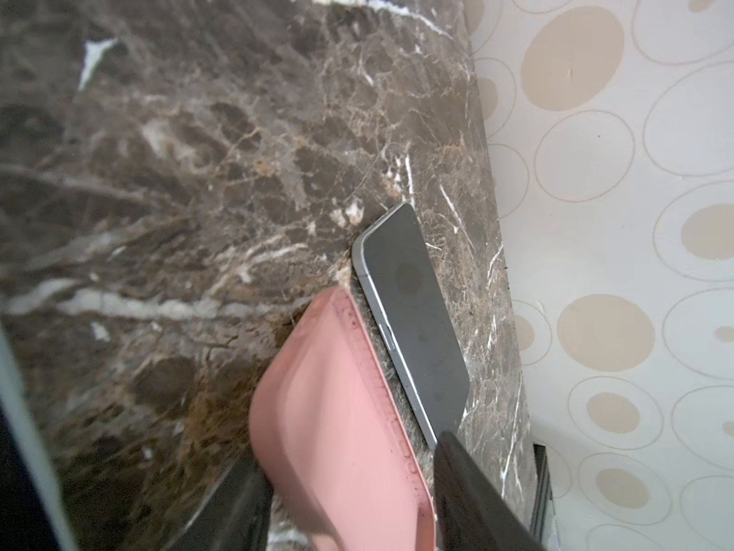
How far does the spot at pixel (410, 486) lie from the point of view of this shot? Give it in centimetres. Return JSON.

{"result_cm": 17.5}

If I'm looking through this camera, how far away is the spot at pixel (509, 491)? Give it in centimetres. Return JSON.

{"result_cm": 33.6}

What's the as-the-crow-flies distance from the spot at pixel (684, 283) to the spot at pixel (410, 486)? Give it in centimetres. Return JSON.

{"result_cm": 42.4}

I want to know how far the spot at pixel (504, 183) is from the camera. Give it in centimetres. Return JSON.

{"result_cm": 46.8}

